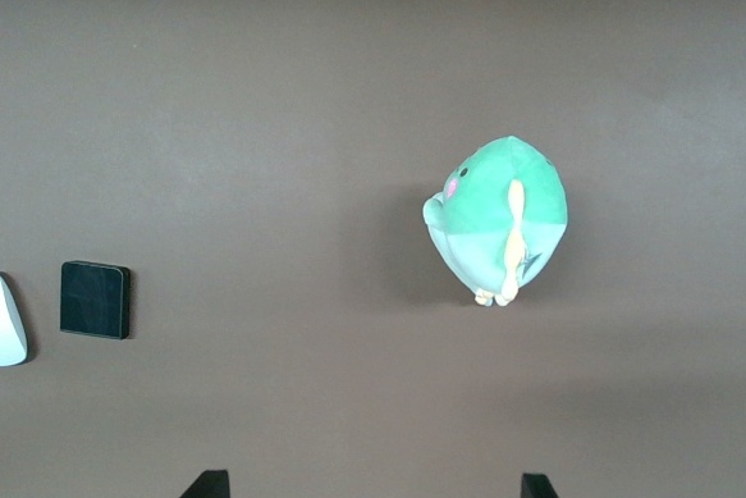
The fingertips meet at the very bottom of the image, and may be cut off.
- Fingertips to the green plush dinosaur, what's the distance?
(A) 26cm
(B) 54cm
(C) 13cm
- A
